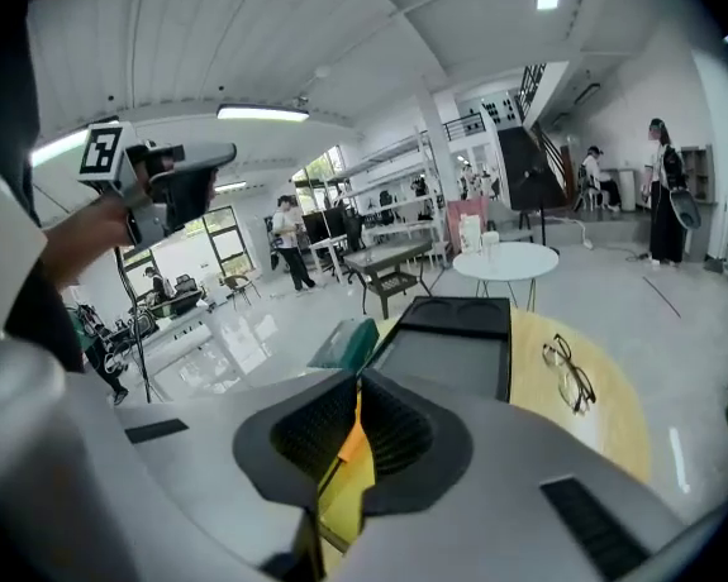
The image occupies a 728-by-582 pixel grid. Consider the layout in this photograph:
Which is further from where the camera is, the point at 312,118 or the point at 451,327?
the point at 312,118

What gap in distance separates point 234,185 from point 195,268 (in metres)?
2.923

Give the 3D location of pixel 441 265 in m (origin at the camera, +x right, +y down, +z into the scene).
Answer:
(1.152, -0.378, 2.739)

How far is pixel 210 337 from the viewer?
119.8 centimetres

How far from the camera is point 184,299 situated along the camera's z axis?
1.094 metres

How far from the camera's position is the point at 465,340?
0.978ft

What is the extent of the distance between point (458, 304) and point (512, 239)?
1924mm

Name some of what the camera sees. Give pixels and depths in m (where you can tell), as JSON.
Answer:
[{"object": "screwdriver", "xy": [346, 444]}, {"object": "container", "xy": [458, 351], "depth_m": 0.285}]

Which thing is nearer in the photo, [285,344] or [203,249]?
[285,344]

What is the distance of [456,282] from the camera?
215.2 centimetres

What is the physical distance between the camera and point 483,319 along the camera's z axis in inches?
12.11

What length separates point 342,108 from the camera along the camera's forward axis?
2480mm

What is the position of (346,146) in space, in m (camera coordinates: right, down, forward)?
(-0.807, -6.843, 7.650)

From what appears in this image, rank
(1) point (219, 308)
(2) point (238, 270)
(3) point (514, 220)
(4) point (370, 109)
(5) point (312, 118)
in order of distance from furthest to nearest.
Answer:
(2) point (238, 270)
(1) point (219, 308)
(4) point (370, 109)
(5) point (312, 118)
(3) point (514, 220)

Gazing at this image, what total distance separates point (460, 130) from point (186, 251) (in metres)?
11.129

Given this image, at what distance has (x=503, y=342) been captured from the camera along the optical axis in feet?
0.866

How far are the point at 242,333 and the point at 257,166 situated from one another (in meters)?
3.739

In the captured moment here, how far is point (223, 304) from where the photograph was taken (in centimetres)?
473.1
